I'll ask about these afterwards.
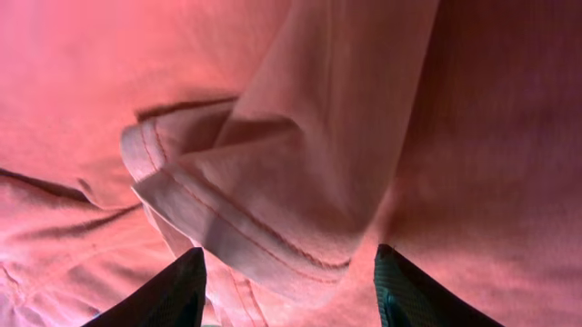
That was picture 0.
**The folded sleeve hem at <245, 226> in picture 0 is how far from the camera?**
The camera depth at the folded sleeve hem at <245, 226> in picture 0 is 3.9 inches.

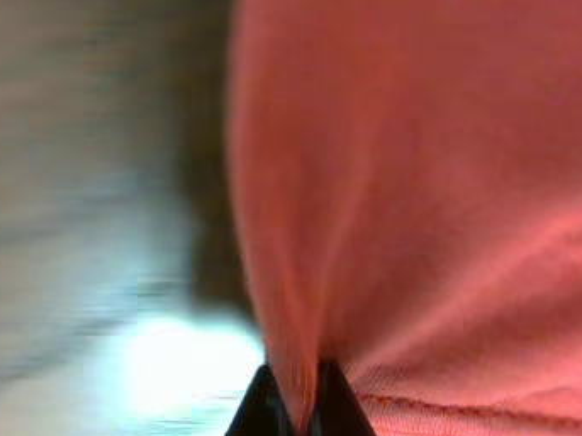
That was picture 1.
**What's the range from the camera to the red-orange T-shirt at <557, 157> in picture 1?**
The estimated depth of the red-orange T-shirt at <557, 157> in picture 1 from the camera is 3.4 inches.

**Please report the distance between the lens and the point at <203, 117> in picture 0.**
Measured from the camera, the point at <203, 117> in picture 0 is 5.1 inches away.

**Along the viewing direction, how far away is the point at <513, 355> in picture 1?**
Measured from the camera, the point at <513, 355> in picture 1 is 3.9 inches away.

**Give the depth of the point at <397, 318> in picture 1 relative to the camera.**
The point at <397, 318> in picture 1 appears at a camera distance of 3.8 inches.

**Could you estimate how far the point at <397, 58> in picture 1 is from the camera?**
The distance from the camera to the point at <397, 58> in picture 1 is 3.3 inches.

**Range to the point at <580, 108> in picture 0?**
Relative to the camera, the point at <580, 108> in picture 0 sits at a depth of 3.1 inches.

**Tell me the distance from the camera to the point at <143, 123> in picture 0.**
The point at <143, 123> in picture 0 appears at a camera distance of 5.5 inches.

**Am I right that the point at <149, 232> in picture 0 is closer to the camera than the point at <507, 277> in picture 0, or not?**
nope

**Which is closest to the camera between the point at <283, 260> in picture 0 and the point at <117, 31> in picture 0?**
Out of the point at <283, 260> in picture 0 and the point at <117, 31> in picture 0, closest to the camera is the point at <283, 260> in picture 0.

